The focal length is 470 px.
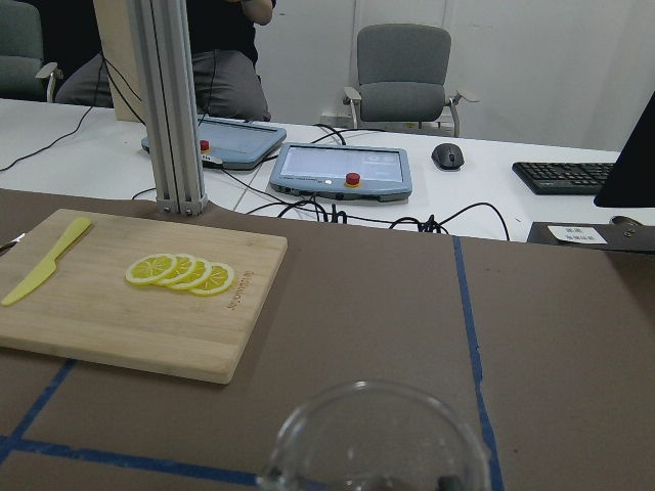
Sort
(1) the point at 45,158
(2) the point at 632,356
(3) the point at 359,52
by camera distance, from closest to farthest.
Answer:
(2) the point at 632,356
(1) the point at 45,158
(3) the point at 359,52

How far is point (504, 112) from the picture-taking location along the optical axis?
97.86 inches

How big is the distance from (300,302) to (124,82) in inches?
39.31

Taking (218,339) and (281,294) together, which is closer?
(218,339)

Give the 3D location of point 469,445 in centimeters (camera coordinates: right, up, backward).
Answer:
(11.8, -17.0, -39.8)

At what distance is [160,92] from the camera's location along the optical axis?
0.594 meters

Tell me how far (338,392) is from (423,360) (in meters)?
0.098

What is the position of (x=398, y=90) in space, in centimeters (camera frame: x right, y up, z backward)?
(32.6, 71.7, -221.1)

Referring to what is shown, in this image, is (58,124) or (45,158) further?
(58,124)

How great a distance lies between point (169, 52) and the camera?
0.566 m

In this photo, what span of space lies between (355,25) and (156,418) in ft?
7.510

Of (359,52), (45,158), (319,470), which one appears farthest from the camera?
(359,52)

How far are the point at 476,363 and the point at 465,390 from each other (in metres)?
0.040

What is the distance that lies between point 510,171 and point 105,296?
3.126ft

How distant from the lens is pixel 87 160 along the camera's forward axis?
109.2cm

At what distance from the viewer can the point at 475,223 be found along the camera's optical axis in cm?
92.8

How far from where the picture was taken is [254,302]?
521mm

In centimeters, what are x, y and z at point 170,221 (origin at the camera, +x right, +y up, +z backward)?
(-22.3, 3.2, -66.6)

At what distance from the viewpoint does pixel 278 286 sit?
572mm

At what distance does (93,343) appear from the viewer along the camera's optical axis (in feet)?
1.509

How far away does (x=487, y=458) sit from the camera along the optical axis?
0.396 meters

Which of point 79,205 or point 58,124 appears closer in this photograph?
point 79,205

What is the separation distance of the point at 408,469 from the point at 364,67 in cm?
209.7
